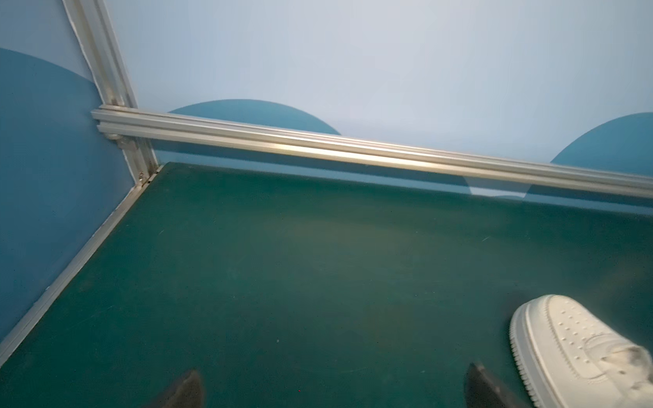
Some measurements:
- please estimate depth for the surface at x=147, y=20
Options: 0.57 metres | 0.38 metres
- 0.38 metres
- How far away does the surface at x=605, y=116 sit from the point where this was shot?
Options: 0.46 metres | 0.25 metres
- 0.46 metres
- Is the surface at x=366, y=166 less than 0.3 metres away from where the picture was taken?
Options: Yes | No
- No
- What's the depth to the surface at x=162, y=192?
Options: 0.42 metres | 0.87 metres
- 0.42 metres
